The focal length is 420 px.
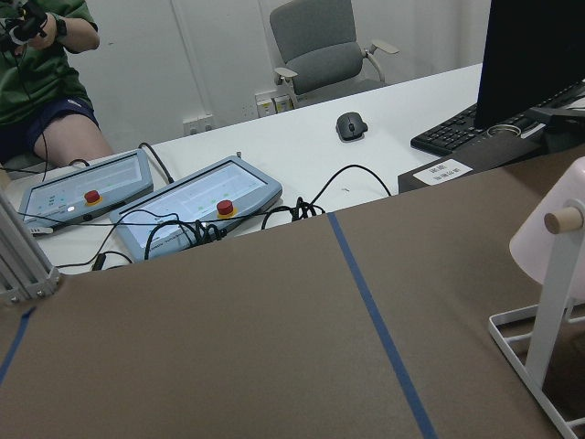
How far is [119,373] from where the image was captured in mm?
421

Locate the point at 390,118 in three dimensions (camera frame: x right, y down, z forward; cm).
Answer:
(23.8, -24.4, 103.7)

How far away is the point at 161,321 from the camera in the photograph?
470 millimetres

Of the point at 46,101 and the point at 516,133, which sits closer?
the point at 516,133

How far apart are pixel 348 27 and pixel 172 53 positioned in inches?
36.33

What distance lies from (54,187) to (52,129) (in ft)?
1.272

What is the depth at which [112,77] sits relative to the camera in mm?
2198

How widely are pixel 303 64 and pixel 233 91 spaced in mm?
443

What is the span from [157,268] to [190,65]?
6.366ft

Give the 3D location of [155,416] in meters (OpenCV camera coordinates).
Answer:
(-0.122, 0.176, 0.374)

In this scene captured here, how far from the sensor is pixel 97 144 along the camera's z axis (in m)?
1.282

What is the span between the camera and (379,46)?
6.890 feet

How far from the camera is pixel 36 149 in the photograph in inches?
52.00

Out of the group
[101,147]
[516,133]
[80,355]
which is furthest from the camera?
[101,147]

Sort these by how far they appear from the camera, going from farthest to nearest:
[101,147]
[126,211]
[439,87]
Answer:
[101,147] > [439,87] > [126,211]

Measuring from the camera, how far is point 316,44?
7.095 feet

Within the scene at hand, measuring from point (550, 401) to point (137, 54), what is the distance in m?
2.312

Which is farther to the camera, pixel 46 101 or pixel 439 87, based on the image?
pixel 46 101

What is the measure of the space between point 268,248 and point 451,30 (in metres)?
2.027

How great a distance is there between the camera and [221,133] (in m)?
1.158

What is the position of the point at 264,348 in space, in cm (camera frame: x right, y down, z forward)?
(-2.8, 12.8, 41.3)

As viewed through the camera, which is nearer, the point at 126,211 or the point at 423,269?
the point at 423,269

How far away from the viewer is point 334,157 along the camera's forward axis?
0.928 metres
